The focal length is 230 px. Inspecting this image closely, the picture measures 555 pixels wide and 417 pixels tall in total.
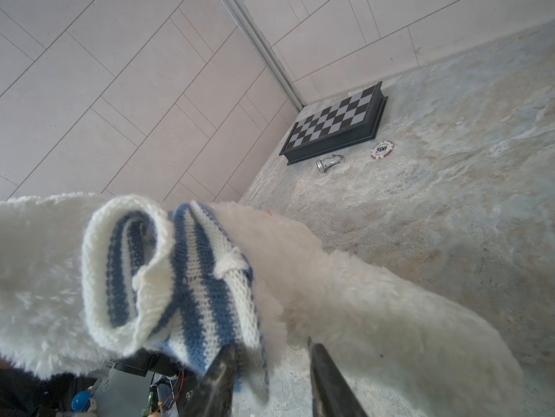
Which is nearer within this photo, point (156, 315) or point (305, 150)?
point (156, 315)

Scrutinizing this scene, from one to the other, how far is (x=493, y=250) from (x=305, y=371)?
0.254 m

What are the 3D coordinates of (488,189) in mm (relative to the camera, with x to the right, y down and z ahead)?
(255, -20, 296)

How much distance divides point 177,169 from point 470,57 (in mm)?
712

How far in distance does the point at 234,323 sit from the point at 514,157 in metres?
0.382

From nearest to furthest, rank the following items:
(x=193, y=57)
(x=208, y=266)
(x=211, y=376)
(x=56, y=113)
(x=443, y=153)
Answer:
1. (x=211, y=376)
2. (x=208, y=266)
3. (x=443, y=153)
4. (x=56, y=113)
5. (x=193, y=57)

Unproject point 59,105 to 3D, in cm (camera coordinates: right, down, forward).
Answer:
(-52.2, -23.1, 55.1)

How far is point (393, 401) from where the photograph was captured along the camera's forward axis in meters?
0.227

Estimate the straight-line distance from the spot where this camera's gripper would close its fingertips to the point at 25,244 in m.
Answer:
0.119

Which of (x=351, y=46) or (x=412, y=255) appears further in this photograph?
(x=351, y=46)

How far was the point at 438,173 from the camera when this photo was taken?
35.2 centimetres

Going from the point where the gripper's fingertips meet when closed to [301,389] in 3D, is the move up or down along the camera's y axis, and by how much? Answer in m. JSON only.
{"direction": "down", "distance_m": 0.161}

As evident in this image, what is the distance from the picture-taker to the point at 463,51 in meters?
0.496

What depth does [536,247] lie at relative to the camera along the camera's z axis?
0.236 meters

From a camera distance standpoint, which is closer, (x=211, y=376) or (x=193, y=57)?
(x=211, y=376)

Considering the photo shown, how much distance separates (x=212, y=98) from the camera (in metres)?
0.735

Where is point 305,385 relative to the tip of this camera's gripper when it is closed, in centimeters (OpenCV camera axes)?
(4.0, 15.6, 19.8)

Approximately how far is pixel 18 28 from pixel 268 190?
0.641 m

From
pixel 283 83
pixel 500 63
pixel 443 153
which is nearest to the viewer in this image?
pixel 443 153

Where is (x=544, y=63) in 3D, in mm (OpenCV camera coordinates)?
(366, -185, 353)

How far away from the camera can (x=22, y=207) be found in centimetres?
10.4

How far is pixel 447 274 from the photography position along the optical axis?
0.267 meters

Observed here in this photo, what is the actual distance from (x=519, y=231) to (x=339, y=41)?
1.887 feet

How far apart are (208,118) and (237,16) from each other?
290 millimetres

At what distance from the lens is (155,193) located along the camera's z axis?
2.223 ft

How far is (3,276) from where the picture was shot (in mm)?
96

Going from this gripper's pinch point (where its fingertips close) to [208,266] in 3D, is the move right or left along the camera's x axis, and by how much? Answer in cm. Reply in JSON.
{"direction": "left", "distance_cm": 2.4}
